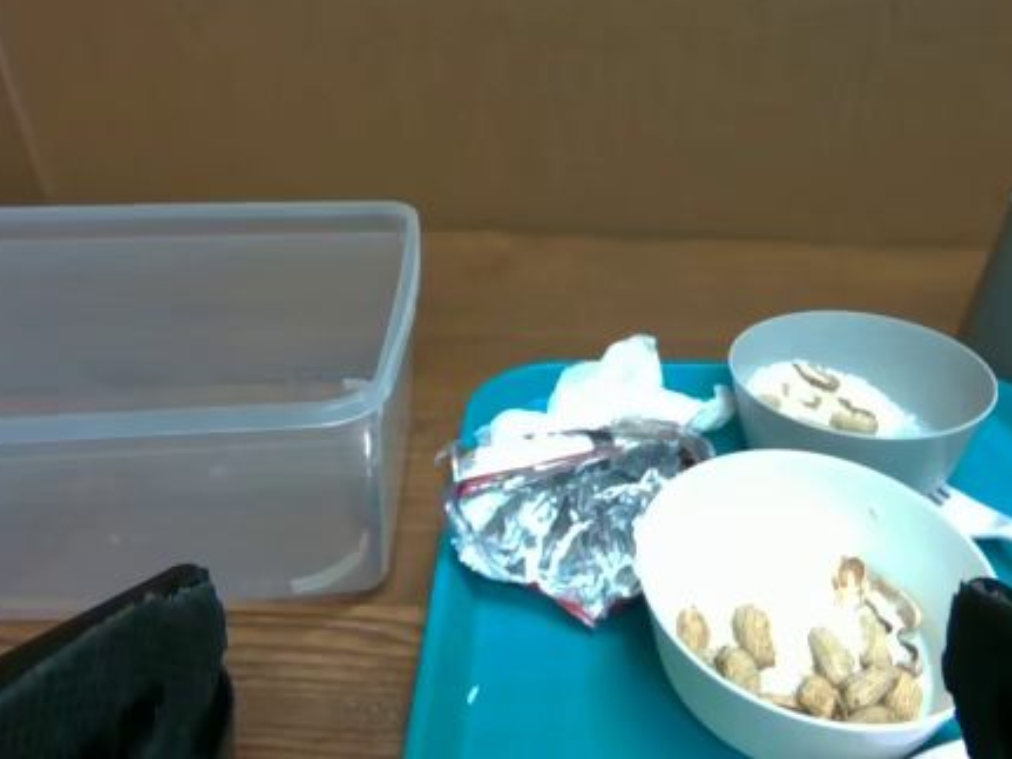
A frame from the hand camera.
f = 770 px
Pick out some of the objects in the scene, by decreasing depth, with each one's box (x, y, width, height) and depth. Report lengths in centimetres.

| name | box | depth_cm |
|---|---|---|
| crumpled white tissue | [477, 334, 258, 136] | 37.2 |
| white bowl | [728, 310, 270, 183] | 36.5 |
| crumpled silver foil wrapper | [446, 421, 268, 204] | 30.3 |
| white bowl | [636, 451, 357, 308] | 30.1 |
| peanut | [676, 606, 33, 52] | 27.4 |
| peanut | [859, 611, 33, 56] | 27.0 |
| peanut | [733, 604, 42, 66] | 26.8 |
| peanut | [716, 646, 45, 50] | 25.7 |
| peanut | [808, 627, 47, 62] | 25.7 |
| peanut | [843, 665, 54, 49] | 24.7 |
| peanut | [883, 670, 40, 51] | 24.7 |
| peanut | [796, 674, 45, 45] | 24.6 |

